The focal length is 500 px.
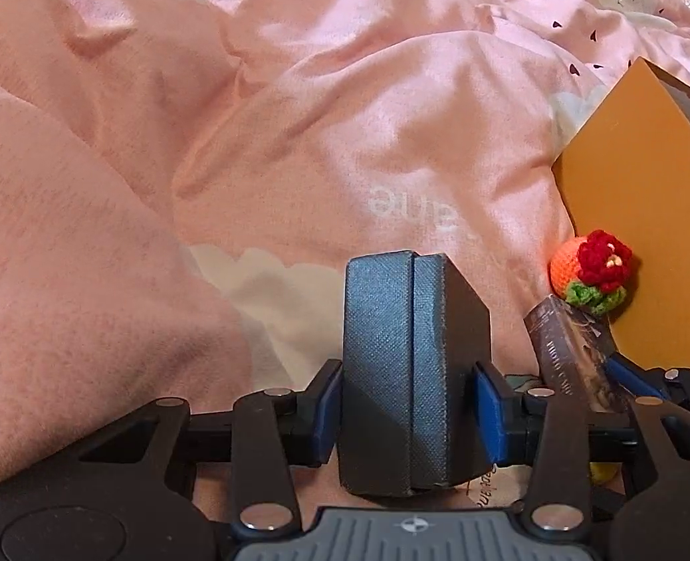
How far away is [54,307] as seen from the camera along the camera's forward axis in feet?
0.264

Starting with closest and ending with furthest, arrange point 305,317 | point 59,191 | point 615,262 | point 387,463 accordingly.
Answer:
point 59,191 < point 387,463 < point 305,317 < point 615,262

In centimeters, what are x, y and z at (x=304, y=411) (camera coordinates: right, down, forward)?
(-0.9, 2.9, 10.7)

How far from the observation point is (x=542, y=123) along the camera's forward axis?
327mm

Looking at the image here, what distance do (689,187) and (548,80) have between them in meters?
0.173

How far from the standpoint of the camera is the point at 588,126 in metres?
0.305

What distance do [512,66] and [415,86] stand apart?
100 millimetres

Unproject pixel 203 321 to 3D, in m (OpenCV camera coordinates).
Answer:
(-0.037, 0.011, 0.127)

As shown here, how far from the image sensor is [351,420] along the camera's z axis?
130mm

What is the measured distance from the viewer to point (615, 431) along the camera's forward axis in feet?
0.268

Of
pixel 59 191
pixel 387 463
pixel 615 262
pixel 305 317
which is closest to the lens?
pixel 59 191

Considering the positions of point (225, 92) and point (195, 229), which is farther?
point (225, 92)

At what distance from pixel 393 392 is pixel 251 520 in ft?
0.231

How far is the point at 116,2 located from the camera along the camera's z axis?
0.638 ft

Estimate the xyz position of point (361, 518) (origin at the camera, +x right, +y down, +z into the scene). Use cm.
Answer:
(0.1, 3.3, 6.3)

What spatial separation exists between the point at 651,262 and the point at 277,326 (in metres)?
0.201

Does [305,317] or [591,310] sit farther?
[591,310]

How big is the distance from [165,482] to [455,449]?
3.10 inches

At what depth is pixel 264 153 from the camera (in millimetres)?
254

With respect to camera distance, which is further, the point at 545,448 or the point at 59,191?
the point at 59,191

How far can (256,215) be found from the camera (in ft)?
0.781

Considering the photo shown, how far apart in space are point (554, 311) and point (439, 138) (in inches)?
4.87

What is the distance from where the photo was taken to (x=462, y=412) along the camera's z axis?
0.429 feet
